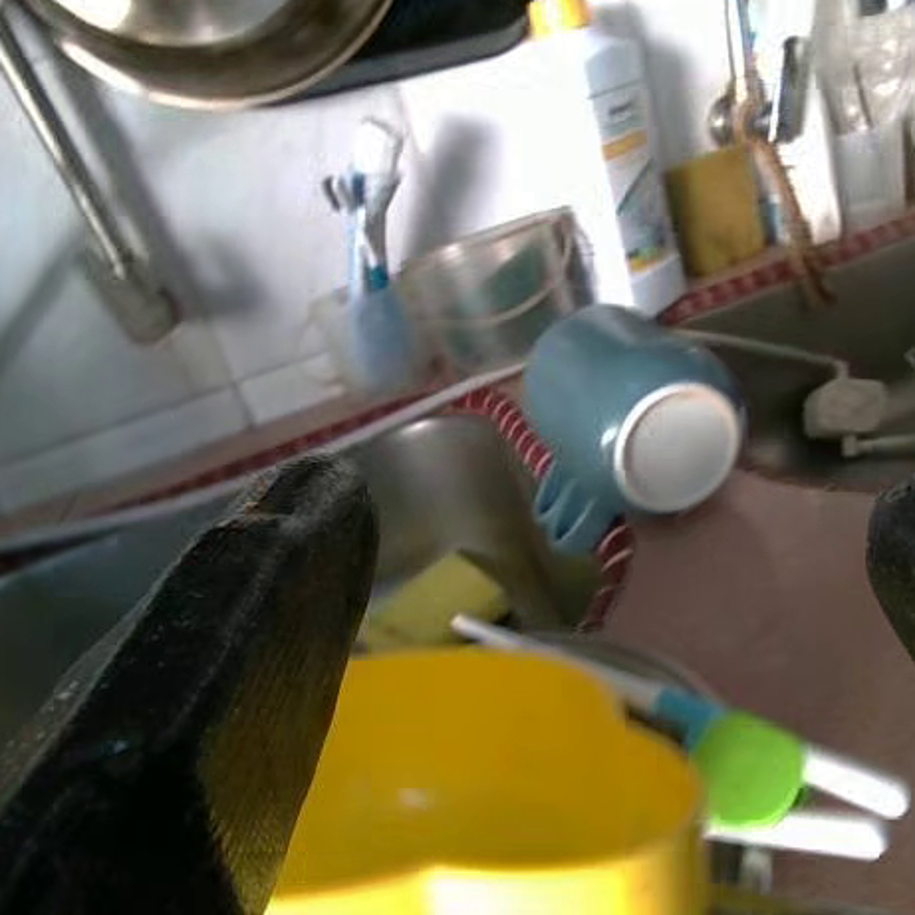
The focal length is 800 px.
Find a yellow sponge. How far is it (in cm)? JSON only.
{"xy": [413, 618], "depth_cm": 55.8}
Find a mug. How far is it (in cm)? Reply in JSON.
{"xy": [634, 409], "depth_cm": 31.0}
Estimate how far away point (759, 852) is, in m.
0.170
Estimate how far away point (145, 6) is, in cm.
46.2
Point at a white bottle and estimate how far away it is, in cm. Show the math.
Pixel: (594, 155)
Edges: (533, 167), (652, 144)
Span in pixels = √((652 − 533)² + (167 − 144)²) = 121 px
Physical span ≈ 8.5 cm
Depth = focal length × physical span / span in pixels = 800 × 8.5 / 121 = 56.2 cm
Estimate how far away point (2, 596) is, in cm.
50.8
